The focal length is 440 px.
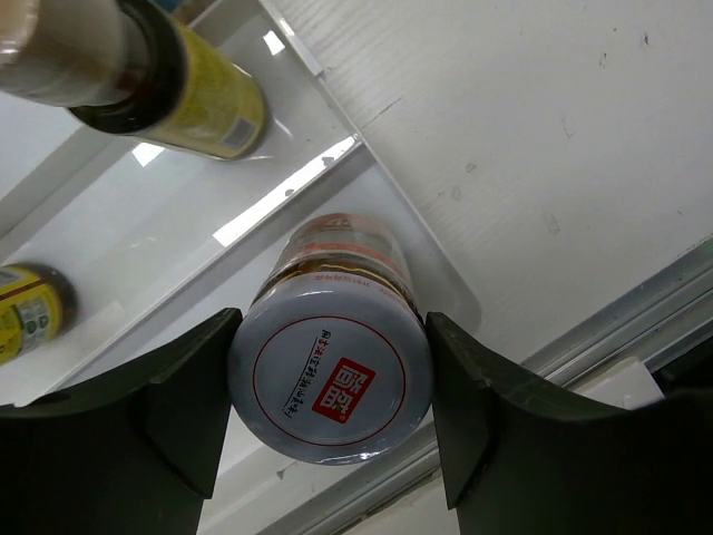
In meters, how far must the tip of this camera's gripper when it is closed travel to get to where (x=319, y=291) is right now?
0.031

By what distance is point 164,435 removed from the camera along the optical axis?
0.087 m

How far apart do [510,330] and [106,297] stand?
0.222 m

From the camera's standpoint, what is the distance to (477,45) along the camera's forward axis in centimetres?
20.9

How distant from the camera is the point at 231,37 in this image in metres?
0.205

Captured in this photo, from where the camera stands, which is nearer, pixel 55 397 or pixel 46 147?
pixel 55 397

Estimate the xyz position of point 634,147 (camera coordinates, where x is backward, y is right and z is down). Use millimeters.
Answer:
(-217, 144, -62)

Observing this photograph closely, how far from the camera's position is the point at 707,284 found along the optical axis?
23.5 centimetres

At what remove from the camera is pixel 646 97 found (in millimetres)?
212

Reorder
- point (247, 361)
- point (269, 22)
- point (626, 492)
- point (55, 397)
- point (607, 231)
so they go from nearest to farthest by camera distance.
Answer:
point (626, 492) → point (55, 397) → point (247, 361) → point (269, 22) → point (607, 231)

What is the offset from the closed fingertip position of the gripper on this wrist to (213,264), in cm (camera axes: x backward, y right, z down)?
(-8.1, -6.6, -2.0)

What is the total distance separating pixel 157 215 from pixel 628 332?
263mm

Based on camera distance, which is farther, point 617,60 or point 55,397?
point 617,60

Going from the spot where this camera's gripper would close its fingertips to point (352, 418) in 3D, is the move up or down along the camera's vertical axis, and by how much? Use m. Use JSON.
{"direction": "down", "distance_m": 0.026}

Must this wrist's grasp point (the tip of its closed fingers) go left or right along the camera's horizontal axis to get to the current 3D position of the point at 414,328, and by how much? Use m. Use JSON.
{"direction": "right", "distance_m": 0.024}

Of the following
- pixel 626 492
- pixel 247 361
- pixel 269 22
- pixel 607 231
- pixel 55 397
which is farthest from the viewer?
pixel 607 231

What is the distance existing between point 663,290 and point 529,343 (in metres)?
0.077

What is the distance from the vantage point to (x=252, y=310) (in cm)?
12.7

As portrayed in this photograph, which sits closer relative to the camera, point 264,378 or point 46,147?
point 264,378

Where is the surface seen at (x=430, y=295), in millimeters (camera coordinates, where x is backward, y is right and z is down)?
(-234, 44, 13)

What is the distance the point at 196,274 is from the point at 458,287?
13.9 cm

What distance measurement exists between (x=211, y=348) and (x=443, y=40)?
0.593ft

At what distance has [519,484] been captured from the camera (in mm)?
66

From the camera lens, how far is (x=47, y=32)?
7.2cm

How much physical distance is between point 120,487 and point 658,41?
0.272m

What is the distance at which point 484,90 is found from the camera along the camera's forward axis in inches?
8.39

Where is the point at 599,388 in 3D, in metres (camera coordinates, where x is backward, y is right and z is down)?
(-0.242, 0.141, 0.065)
